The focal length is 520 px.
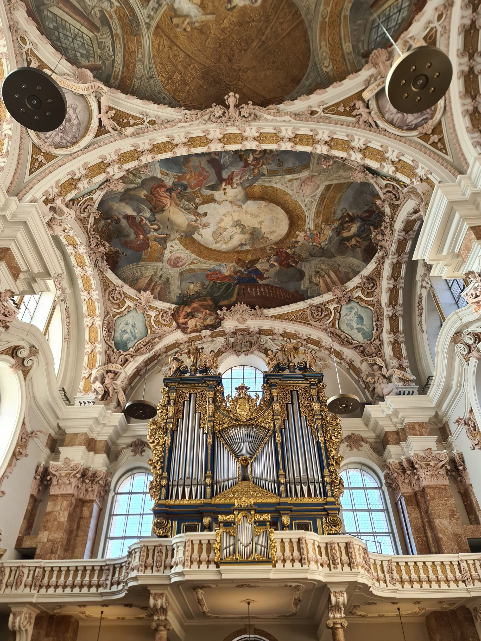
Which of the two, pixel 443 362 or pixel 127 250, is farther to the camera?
pixel 127 250

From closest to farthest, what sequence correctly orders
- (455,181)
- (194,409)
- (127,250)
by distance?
(455,181), (194,409), (127,250)

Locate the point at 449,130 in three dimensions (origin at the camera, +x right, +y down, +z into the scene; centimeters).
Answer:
(439, -399, 1090)

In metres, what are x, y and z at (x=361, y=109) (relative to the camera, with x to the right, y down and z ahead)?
(2.76, -4.81, 11.81)

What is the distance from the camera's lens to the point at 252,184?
14.4 m

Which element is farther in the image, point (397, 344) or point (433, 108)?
point (397, 344)

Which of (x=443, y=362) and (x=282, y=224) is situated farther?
(x=282, y=224)

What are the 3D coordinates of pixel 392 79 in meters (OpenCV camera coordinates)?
(2.19, -3.48, 7.47)

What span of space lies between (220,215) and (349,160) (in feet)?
13.6

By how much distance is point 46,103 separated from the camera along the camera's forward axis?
7988 millimetres

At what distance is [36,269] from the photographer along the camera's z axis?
424 inches

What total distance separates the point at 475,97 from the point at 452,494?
8.86 metres

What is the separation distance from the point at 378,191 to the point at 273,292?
15.5 feet

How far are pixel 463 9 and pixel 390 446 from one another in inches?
390

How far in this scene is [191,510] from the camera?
35.6ft

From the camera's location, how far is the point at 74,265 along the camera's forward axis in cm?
1463

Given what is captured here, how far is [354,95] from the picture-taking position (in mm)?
11836

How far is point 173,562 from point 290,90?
10622 mm

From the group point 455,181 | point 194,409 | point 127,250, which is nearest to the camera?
point 455,181

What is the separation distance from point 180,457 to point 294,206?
7.68m

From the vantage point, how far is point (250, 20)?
11781 millimetres

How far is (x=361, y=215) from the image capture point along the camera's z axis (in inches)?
576

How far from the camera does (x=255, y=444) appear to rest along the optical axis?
39.2 ft
